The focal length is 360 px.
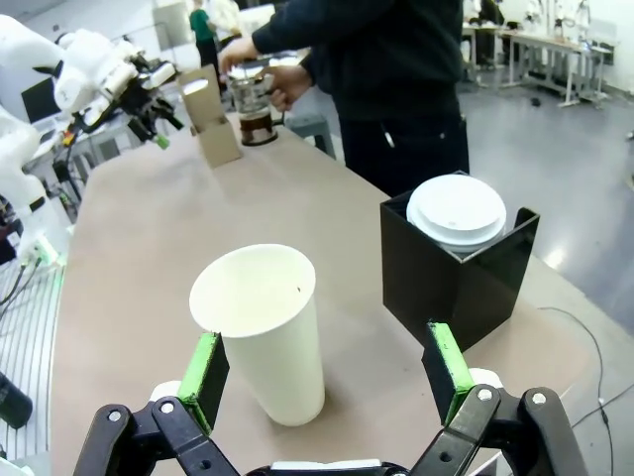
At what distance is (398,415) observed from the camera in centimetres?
30.8

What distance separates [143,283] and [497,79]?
5585mm

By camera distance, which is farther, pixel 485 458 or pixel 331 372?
pixel 331 372

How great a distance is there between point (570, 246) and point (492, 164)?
1056 mm

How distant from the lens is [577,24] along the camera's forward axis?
311.1 cm

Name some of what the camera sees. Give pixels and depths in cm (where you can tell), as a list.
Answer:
- cup (263, 332): 20.9 cm
- glass press jug (256, 104)
- carrier (213, 123): 83.9 cm

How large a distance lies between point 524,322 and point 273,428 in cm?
29.8

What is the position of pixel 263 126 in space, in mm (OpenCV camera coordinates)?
(-138, -302, 874)

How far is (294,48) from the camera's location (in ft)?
2.08

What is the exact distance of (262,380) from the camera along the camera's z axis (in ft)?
0.82

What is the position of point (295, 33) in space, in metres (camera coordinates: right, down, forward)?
(-0.041, -0.395, 0.591)

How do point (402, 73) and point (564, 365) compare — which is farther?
point (402, 73)

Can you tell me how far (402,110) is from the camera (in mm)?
651

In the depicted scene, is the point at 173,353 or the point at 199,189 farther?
the point at 199,189

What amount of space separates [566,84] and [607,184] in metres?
2.80

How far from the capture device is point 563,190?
2112 mm

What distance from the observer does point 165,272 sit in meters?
0.53

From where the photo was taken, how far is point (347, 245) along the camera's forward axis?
0.52m
